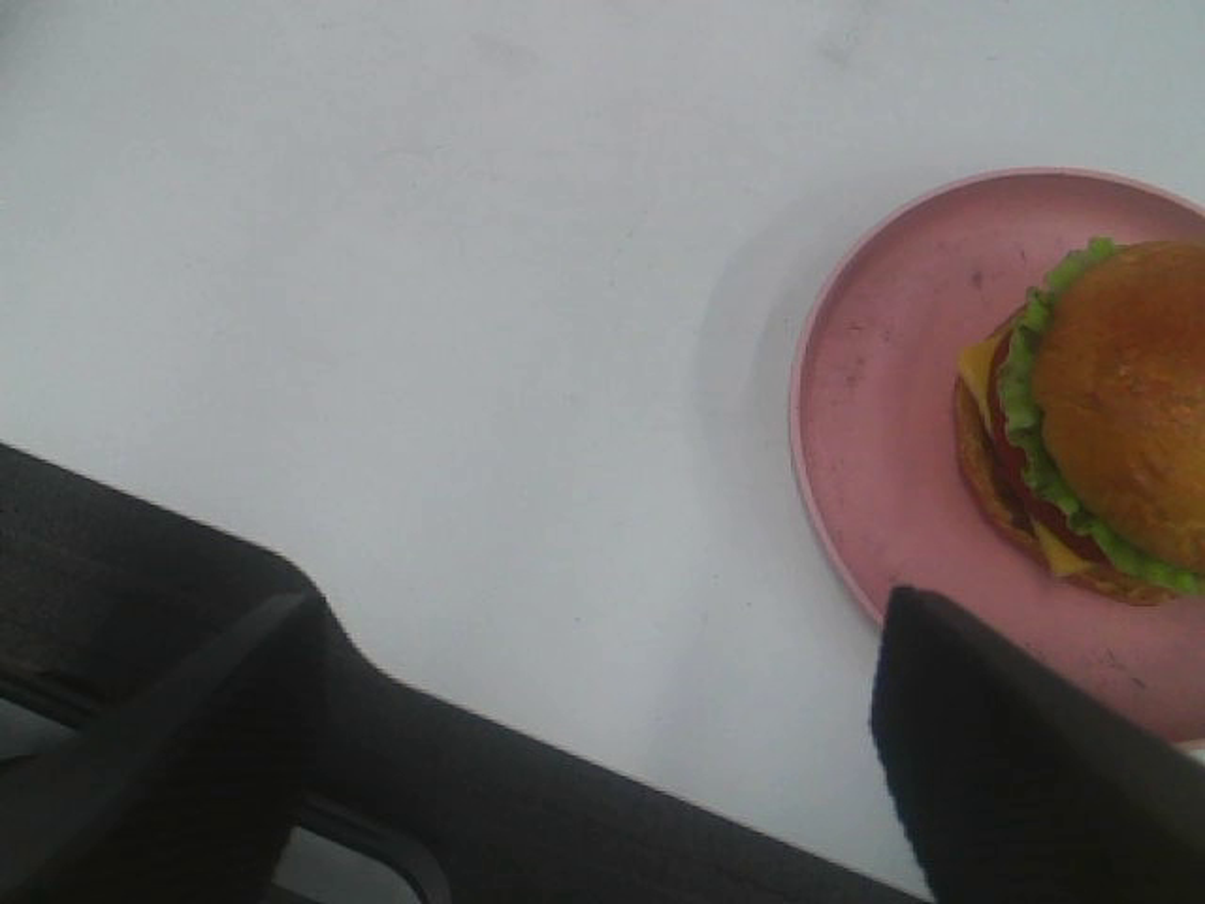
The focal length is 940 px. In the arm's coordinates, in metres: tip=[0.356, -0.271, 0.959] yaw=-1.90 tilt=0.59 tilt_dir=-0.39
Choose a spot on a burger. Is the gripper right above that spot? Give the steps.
Burger: at (1102, 424)
Spot straight below the gripper: (560, 642)
Gap right in the picture ≈ 0.153 m
Gap up in the picture ≈ 0.063 m
Picture right, in the arm's axes = (cos(yaw), sin(yaw)) = (cos(-1.90), sin(-1.90)) = (-0.323, -0.946)
Picture up, in the arm's axes = (-sin(yaw), cos(yaw)) = (0.946, -0.323)
Move = gap right × picture right + gap up × picture up = 0.153 × (-0.323, -0.946) + 0.063 × (0.946, -0.323) = (0.010, -0.165) m
Target = tip + move = (0.356, -0.271) + (0.010, -0.165) = (0.366, -0.436) m
Length of the move = √(0.010² + (-0.165)²) = 0.165 m
Lined up (within 0.02 m)? 0.165 ≥ 0.02, so no
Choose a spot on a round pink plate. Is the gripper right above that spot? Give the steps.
Round pink plate: at (885, 454)
Spot straight below the gripper: (560, 642)
Gap right in the picture ≈ 0.120 m
Gap up in the picture ≈ 0.069 m
Picture right, in the arm's axes = (cos(yaw), sin(yaw)) = (cos(-1.90), sin(-1.90)) = (-0.323, -0.946)
Picture up, in the arm's axes = (-sin(yaw), cos(yaw)) = (0.946, -0.323)
Move = gap right × picture right + gap up × picture up = 0.120 × (-0.323, -0.946) + 0.069 × (0.946, -0.323) = (0.027, -0.136) m
Target = tip + move = (0.356, -0.271) + (0.027, -0.136) = (0.383, -0.407) m
Length of the move = √(0.027² + (-0.136)²) = 0.139 m
Lined up (within 0.02 m)? 0.139 ≥ 0.02, so no
